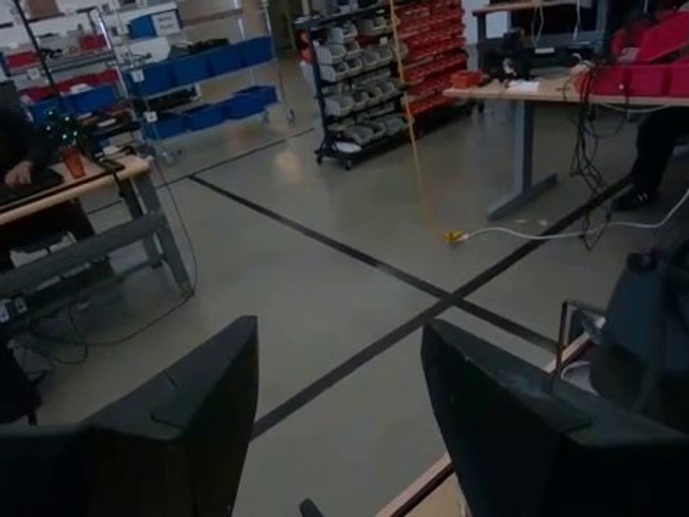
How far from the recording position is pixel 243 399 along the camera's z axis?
3.35 inches

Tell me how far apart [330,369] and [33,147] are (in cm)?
192.2

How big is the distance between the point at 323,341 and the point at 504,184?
2010mm

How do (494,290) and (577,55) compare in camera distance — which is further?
(577,55)

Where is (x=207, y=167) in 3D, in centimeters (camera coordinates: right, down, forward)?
(-152.5, -101.0, 505.8)

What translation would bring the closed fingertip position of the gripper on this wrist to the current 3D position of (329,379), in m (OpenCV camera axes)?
(-0.070, 0.502, 1.888)

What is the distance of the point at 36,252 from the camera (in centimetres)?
225.9

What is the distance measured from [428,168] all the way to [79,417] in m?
3.13

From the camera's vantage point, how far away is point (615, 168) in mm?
3314

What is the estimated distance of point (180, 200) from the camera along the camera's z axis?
14.106 ft

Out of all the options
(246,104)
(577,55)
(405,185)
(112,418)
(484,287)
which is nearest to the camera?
(112,418)

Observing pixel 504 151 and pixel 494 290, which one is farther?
pixel 504 151

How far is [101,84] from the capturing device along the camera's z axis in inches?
177.23

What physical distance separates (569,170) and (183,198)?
325.7 centimetres

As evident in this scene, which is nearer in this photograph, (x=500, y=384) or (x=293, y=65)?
(x=500, y=384)

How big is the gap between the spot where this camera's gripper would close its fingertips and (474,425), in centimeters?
3.5

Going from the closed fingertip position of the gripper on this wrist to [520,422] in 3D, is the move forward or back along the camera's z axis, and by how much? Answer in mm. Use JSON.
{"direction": "back", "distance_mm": 40}

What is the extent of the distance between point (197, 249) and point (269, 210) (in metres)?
0.71

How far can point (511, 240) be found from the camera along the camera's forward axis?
9.139 feet

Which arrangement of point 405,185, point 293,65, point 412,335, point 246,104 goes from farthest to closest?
1. point 293,65
2. point 246,104
3. point 405,185
4. point 412,335

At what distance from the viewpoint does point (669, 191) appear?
299.7 centimetres

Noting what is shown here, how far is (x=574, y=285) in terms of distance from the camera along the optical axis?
2325mm

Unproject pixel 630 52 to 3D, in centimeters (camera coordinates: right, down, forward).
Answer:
(141.2, -102.0, 240.4)

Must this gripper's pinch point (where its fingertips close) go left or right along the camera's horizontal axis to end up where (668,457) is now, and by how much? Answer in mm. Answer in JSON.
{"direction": "right", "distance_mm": 30}

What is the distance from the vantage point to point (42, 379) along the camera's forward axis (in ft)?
7.36

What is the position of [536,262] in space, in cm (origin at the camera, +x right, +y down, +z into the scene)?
(101.4, 2.0, 255.3)

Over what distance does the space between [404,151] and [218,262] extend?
2.22m
